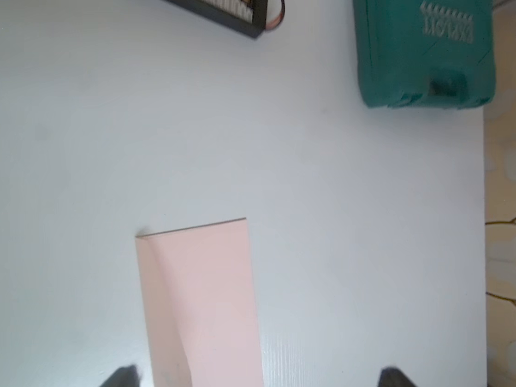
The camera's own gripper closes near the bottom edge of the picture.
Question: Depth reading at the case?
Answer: 37.7 cm

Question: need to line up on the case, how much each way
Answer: 20.3 cm to the right; 10.5 cm up

